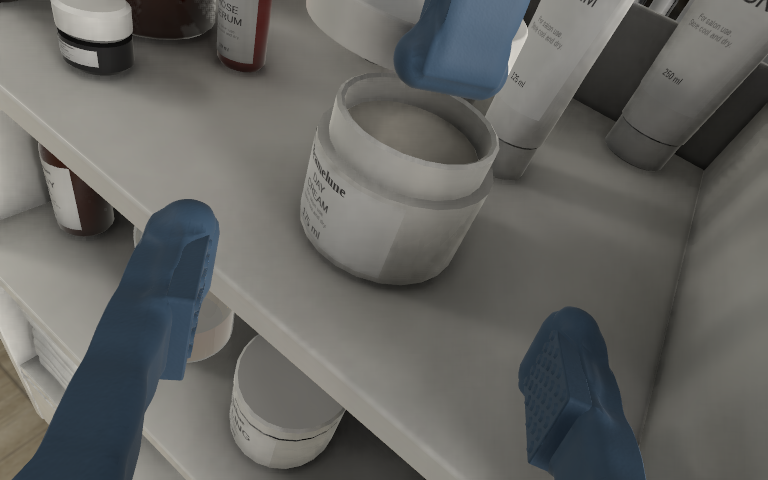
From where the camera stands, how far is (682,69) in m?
0.298

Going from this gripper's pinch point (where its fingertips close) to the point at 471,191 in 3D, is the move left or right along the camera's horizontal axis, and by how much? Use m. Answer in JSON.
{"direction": "right", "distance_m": 0.033}

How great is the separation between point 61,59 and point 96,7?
0.038 m

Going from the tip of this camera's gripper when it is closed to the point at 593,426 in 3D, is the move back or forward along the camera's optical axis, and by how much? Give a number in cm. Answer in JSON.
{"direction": "back", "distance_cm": 3.7}

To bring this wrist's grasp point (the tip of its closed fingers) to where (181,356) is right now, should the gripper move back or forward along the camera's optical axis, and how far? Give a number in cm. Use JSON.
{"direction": "back", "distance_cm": 3.7}

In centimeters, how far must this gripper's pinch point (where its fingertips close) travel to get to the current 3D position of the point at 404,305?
5.1

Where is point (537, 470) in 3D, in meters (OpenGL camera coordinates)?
(0.050, -0.075, -0.151)

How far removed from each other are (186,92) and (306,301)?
14.4cm

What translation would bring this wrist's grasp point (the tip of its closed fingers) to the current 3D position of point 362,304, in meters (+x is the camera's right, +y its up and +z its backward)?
(-0.007, -0.008, -0.044)

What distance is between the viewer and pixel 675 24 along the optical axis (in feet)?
1.121

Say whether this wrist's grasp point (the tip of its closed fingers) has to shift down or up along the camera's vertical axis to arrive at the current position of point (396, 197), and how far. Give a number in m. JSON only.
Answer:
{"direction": "up", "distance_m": 0.031}

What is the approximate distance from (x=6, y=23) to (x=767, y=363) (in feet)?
1.171

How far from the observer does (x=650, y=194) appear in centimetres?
31.4

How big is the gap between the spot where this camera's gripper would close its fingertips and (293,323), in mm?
44

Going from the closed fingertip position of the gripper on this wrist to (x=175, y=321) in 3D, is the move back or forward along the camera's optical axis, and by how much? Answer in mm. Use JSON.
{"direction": "back", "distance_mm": 42}

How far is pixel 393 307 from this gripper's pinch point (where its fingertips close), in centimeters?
4.9

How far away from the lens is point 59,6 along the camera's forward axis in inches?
8.27

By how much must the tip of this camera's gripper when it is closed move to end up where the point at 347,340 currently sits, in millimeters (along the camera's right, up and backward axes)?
(-12, -19, -31)

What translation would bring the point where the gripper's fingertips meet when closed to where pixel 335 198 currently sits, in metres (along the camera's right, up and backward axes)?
(-0.016, 0.032, -0.033)

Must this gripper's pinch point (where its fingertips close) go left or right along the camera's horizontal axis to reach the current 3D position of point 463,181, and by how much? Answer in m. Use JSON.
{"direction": "right", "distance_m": 0.029}
